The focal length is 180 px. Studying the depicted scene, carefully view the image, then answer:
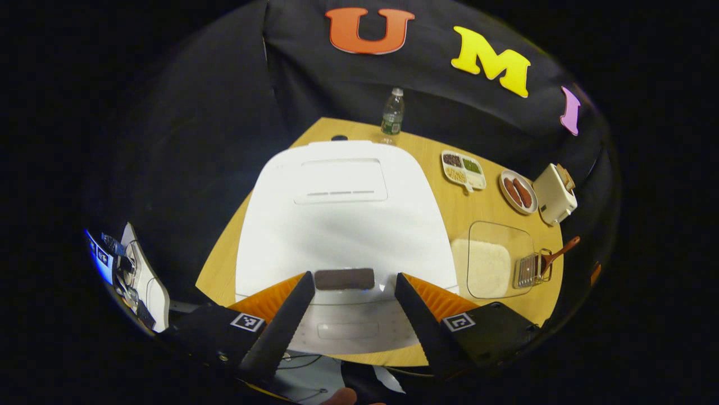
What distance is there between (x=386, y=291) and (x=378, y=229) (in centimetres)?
6.3

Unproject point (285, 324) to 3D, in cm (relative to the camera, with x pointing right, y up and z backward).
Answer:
(-4.1, -7.7, -7.5)

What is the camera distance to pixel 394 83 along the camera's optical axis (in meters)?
0.481

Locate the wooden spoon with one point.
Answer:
[559,253]

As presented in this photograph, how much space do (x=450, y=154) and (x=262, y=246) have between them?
1.832 ft

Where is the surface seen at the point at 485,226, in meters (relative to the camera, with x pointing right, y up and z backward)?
(0.220, -0.043, -0.250)

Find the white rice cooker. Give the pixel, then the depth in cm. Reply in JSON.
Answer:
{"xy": [343, 224], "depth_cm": 16.2}

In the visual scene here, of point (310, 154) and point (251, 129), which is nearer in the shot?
point (310, 154)

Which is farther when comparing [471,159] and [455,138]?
[455,138]

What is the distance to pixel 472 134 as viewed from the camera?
553 mm

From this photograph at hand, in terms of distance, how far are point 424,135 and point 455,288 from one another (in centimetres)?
66.2

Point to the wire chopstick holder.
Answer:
[530,269]

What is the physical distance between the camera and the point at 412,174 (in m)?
0.203

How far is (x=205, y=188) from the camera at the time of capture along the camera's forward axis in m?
0.534

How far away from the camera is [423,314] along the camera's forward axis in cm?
8.1

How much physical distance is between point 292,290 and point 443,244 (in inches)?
5.37

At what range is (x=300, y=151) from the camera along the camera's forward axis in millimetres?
222

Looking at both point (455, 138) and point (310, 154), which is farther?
point (455, 138)

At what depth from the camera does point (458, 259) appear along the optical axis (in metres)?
0.249

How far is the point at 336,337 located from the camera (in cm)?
10.2
